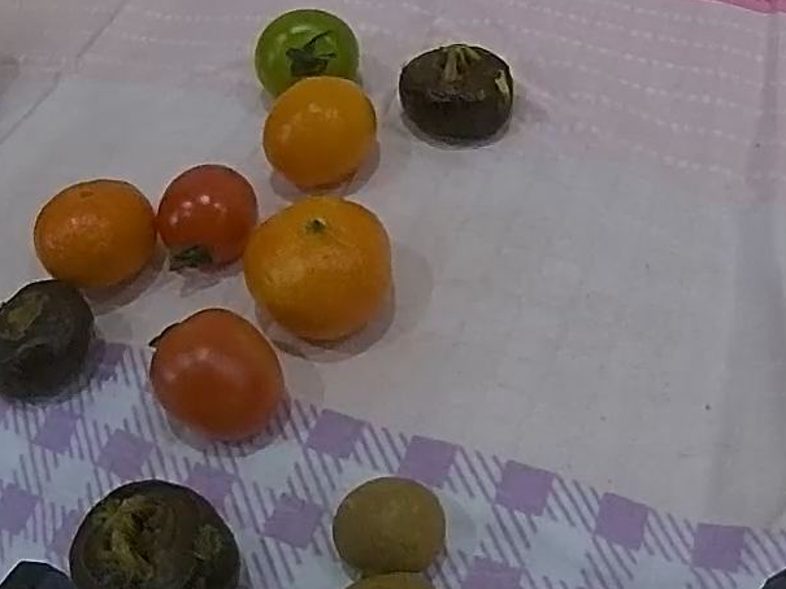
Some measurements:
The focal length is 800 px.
### Is the 4 cm finger gap too small to fit the green fruit at (393, 520)? Format: JSON
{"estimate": false}

### To end up at the green tomato at (298, 46), does the green fruit at (393, 520) have to move farther from the camera or closer to it? Format: JSON
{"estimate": "farther"}

### The green fruit at (393, 520) is the goal: which vertical direction on screen gets the green tomato at (298, 46) there? Format: JSON
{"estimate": "down"}

